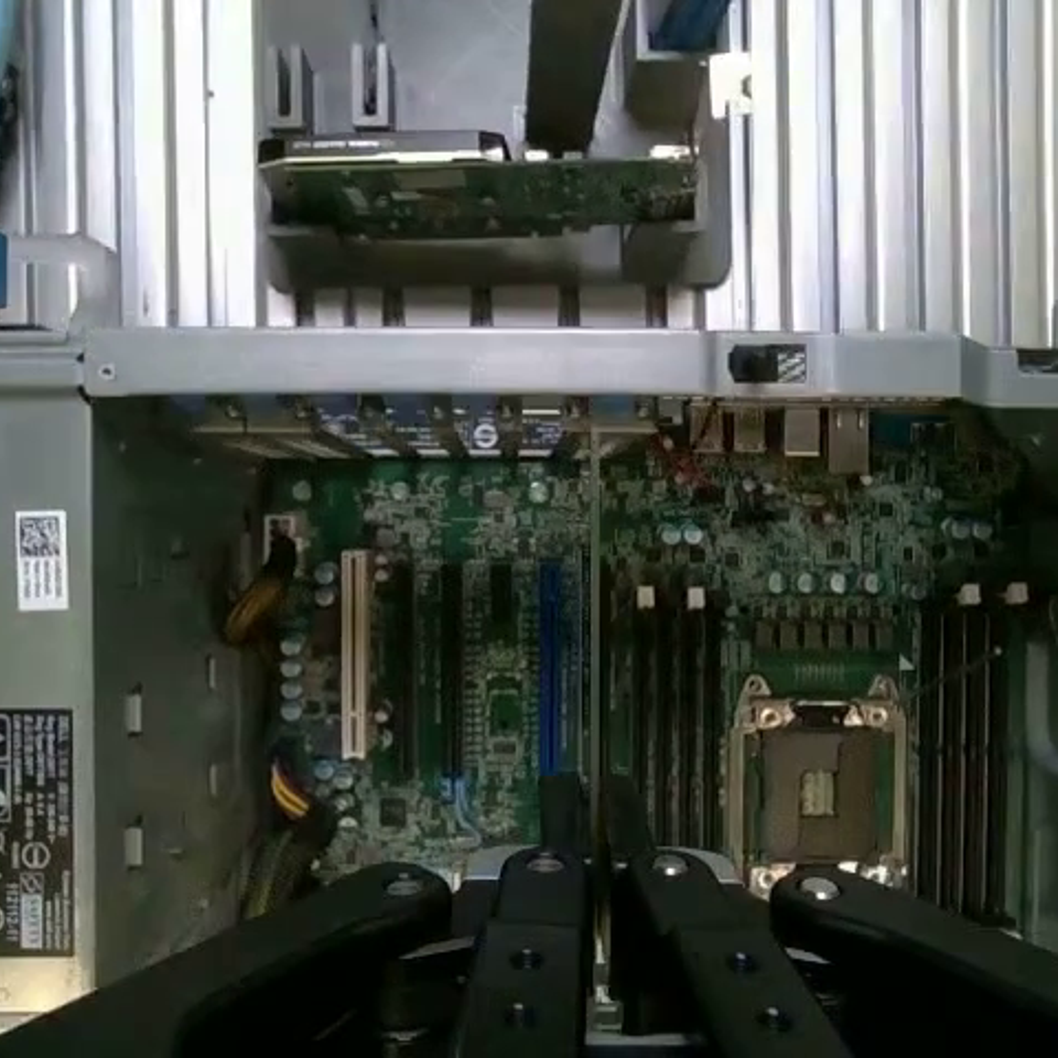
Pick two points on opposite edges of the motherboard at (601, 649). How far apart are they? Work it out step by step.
Actual span ≈ 27.3 cm
Edge pixels: (279, 645), (920, 653)
Span in pixels = √((920 − 279)² + (653 − 645)²) = 641 px
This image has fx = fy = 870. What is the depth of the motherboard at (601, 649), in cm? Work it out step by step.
Distance from the camera = focal length × actual span / span in pixels = 870 × 27.3 / 641 = 37.1 cm
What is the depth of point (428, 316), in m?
0.390
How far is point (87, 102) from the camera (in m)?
0.385
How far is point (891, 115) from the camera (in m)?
0.394
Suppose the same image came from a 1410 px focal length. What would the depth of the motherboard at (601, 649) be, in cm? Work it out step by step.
Distance from the camera = focal length × actual span / span in pixels = 1410 × 27.3 / 641 = 60.1 cm
